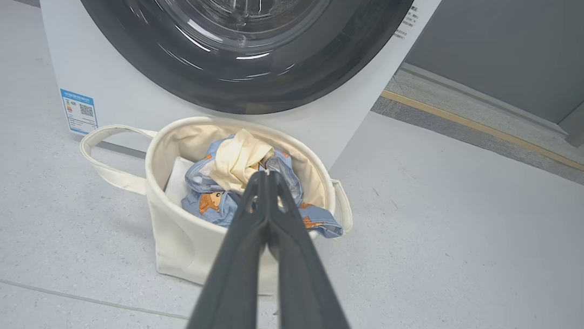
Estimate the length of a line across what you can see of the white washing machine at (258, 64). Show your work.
Physical size ≈ 63.0 cm
Edge pixels: (53, 64), (400, 64)
Apparent size = 400 - 53 = 347 px
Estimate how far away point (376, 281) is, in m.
0.60
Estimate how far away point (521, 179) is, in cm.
121.2
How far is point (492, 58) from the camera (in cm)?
130.7
